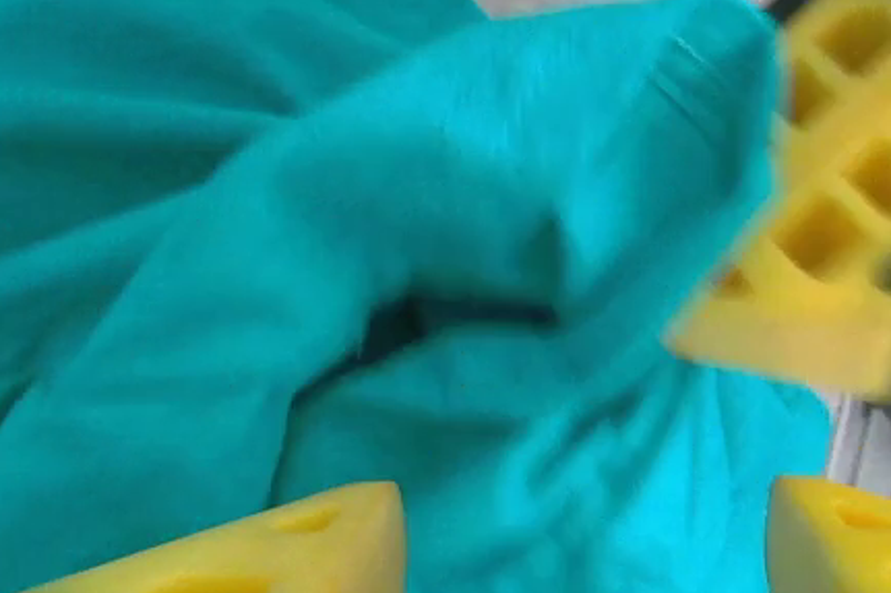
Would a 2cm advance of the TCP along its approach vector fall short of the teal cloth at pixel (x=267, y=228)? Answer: yes
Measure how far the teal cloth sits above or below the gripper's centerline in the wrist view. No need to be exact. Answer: up by 2cm
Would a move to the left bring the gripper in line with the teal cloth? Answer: yes
